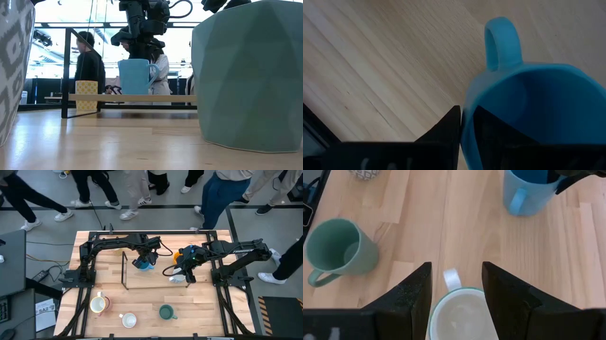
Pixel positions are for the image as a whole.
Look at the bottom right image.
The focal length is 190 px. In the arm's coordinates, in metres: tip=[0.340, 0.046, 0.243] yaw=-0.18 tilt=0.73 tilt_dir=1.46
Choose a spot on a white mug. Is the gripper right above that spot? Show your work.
White mug: at (457, 316)
Going straight down, the gripper lands at: (457, 287)
Gap right in the image ~ -0.001 m
Gap up in the image ~ -0.030 m
Image right, in the arm's axes = (cos(yaw), sin(yaw)) = (cos(-0.18), sin(-0.18)) = (0.984, -0.179)
Image up, in the arm's axes = (-sin(yaw), cos(yaw)) = (0.179, 0.984)
Move = gap right * image right + gap up * image up = -0.001 * (0.984, -0.179) + (-0.030) * (0.179, 0.984) = (-0.006, -0.029) m
Goal = tip + move = (0.340, 0.046) + (-0.006, -0.029) = (0.334, 0.017) m
Distance to move = sqrt((-0.006)**2 + (-0.029)**2) = 0.030 m
Lined up (within 0.02 m)? 0.030 >= 0.02, so no
